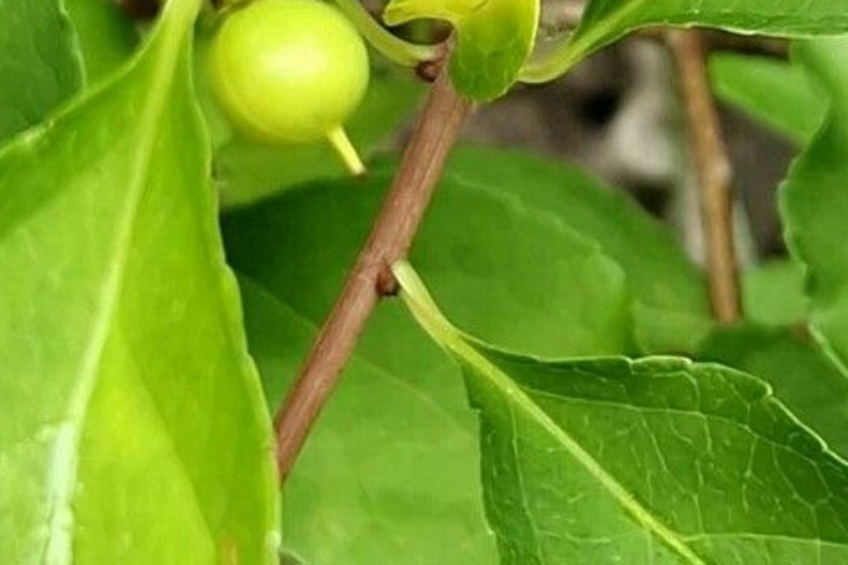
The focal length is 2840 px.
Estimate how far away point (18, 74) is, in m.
0.14
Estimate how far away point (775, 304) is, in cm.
19.5
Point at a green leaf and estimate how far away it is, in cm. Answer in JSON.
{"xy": [400, 379], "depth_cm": 14.7}
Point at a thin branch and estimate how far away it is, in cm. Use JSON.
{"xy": [373, 266], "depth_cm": 12.5}
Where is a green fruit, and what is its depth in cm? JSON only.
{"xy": [289, 70], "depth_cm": 10.8}
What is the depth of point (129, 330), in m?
0.10
